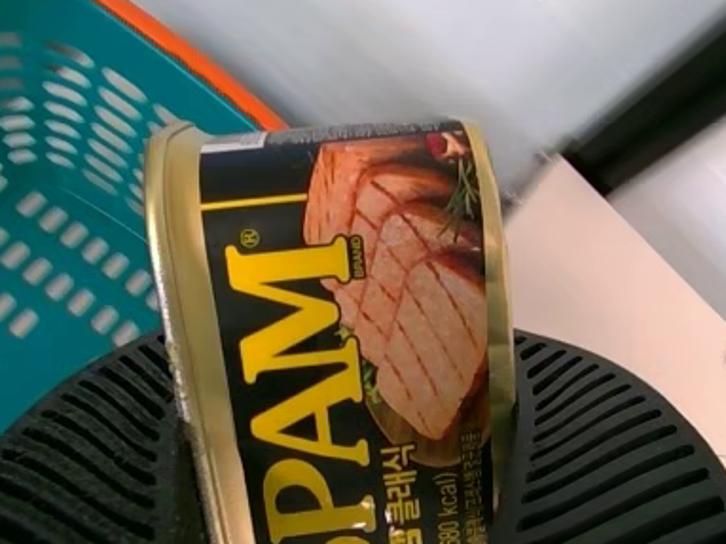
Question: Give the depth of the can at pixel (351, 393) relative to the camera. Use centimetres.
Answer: The camera is 10.5 cm from the can at pixel (351, 393).

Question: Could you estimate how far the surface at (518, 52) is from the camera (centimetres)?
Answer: About 47.4 cm from the camera.

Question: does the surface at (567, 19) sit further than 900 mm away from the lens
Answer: No

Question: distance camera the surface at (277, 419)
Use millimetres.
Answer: 105 mm or so.

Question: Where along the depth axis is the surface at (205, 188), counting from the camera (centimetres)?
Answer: Close to 10.2 cm.

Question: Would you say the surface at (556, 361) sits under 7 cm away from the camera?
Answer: No

